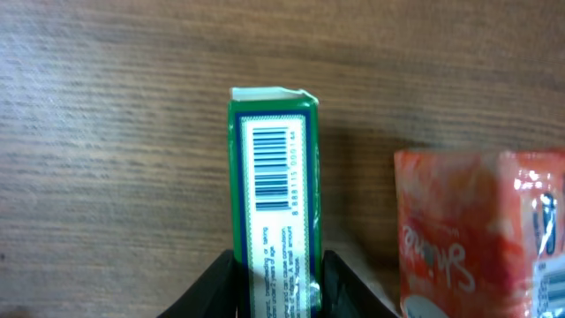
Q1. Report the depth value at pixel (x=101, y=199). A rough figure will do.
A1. About 11 cm

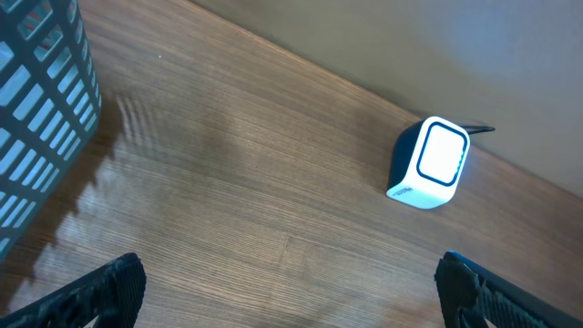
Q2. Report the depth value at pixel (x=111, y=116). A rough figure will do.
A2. About 37 cm

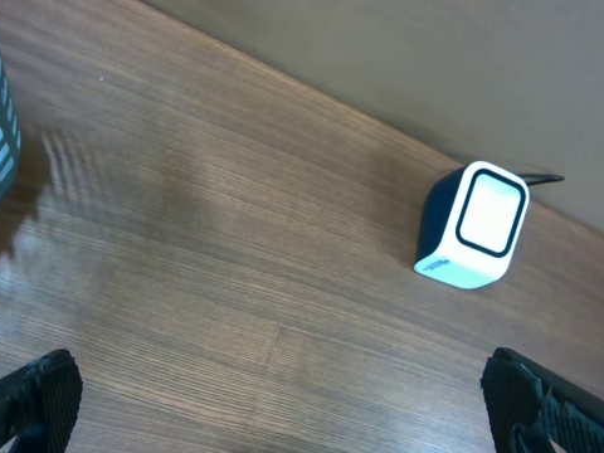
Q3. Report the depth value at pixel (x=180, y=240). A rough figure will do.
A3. About 39 cm

